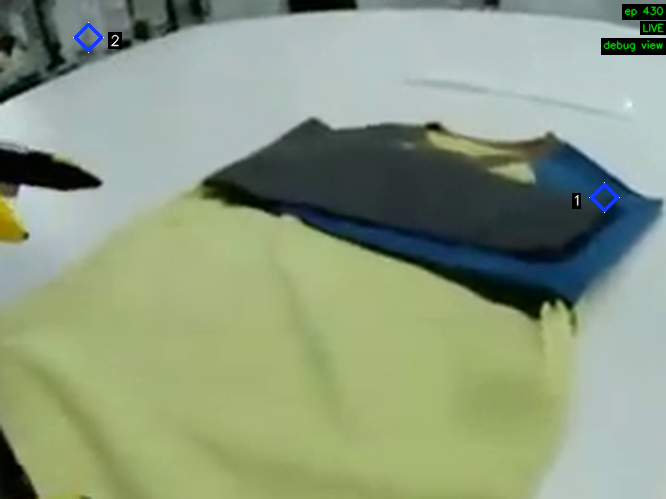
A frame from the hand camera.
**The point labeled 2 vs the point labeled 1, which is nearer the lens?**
The point labeled 1

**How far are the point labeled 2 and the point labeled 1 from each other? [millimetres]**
5837 mm

